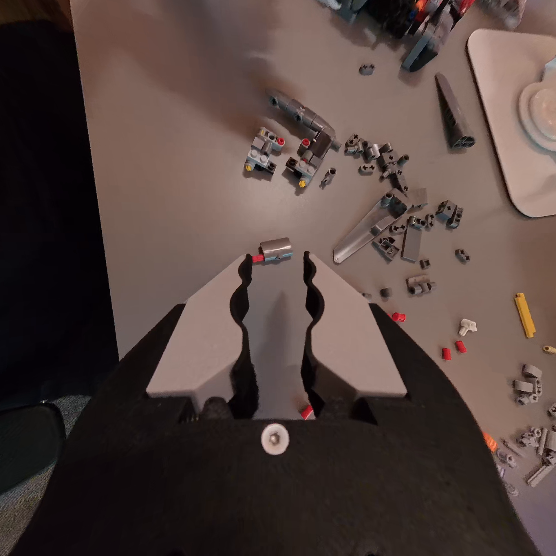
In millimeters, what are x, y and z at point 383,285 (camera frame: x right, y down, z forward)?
(93, 7, 206)

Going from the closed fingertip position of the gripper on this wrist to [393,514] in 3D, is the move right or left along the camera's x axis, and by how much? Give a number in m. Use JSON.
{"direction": "right", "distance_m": 0.019}

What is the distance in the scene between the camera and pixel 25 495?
70.9 centimetres

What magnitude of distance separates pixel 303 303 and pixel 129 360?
13.5 centimetres

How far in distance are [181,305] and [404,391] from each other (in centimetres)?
8.0

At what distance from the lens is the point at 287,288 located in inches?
7.36

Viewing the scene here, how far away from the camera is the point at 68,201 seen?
0.788 feet

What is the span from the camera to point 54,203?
226 mm

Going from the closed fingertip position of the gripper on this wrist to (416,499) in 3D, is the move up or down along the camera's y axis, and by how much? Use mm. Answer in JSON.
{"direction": "down", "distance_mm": 54}

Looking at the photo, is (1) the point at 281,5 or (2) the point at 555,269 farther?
(2) the point at 555,269

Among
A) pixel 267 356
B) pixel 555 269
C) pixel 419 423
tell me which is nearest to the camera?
pixel 419 423

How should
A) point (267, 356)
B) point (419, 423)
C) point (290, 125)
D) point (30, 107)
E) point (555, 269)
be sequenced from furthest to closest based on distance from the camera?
point (555, 269) → point (30, 107) → point (290, 125) → point (267, 356) → point (419, 423)

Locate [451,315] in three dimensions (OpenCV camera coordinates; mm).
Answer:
(160, 35, 216)

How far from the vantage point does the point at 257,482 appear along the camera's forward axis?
4.3 cm

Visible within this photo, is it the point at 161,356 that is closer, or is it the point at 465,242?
the point at 161,356

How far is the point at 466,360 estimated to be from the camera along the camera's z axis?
0.698ft

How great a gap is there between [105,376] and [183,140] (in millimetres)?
345

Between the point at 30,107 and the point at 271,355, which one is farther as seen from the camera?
the point at 30,107

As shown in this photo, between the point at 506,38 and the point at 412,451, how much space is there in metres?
0.462

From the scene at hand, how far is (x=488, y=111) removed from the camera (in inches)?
10.06

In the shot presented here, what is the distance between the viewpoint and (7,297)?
0.207 metres

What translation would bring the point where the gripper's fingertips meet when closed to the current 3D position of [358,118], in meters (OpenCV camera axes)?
(0.076, -0.137, 0.070)

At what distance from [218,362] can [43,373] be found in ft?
1.213

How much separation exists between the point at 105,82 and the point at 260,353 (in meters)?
0.236

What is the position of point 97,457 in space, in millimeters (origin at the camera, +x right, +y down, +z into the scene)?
(-38, 38, 50)

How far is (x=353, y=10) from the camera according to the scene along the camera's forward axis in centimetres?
22.5

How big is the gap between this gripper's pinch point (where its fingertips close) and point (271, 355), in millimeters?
78
